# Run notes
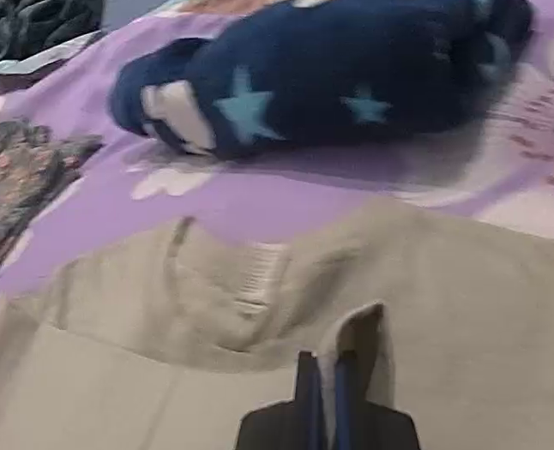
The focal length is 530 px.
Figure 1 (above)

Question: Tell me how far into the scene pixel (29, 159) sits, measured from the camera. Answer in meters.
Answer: 0.657

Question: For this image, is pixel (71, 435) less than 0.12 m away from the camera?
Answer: no

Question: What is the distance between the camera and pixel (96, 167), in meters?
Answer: 0.558

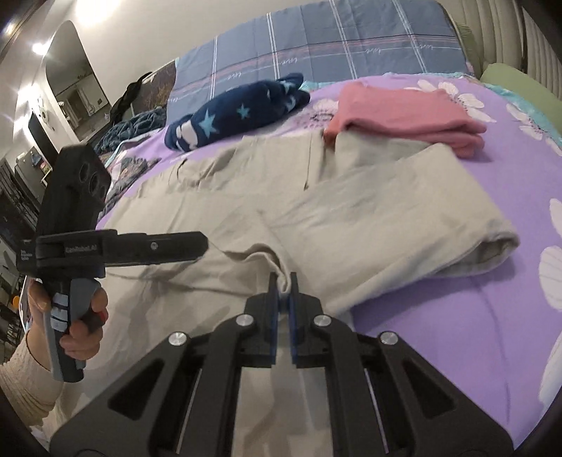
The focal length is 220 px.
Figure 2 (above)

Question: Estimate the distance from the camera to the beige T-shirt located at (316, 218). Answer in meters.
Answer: 0.180

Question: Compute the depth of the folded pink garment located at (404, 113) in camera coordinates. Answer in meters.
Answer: 0.204

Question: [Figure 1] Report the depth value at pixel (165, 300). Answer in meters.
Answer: 0.321

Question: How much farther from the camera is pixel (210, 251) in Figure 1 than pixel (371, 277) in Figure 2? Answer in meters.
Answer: 0.207

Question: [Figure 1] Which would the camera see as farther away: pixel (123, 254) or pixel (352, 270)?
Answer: pixel (123, 254)

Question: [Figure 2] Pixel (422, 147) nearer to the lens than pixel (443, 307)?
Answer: no

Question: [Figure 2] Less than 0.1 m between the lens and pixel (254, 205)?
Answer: no

